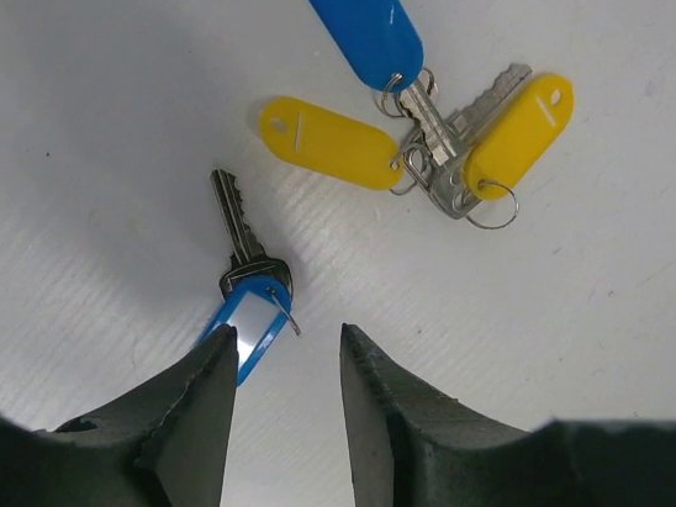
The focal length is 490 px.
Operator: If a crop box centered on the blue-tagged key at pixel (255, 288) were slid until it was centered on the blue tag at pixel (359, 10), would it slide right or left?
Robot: Right.
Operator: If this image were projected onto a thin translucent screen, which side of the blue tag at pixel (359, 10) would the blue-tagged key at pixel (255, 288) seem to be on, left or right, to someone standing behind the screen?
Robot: Right.
